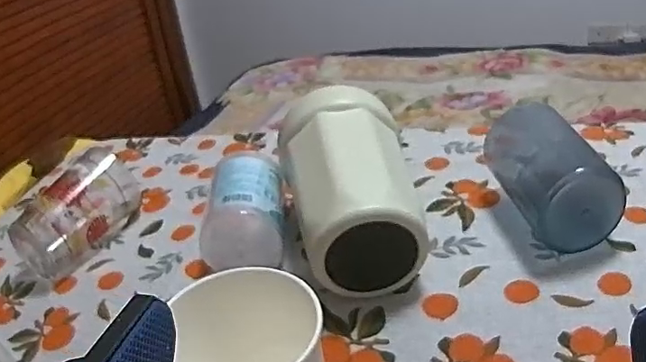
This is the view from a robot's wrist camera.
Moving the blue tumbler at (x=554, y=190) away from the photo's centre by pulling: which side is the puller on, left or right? Right
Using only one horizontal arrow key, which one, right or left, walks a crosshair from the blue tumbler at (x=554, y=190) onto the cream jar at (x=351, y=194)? Left
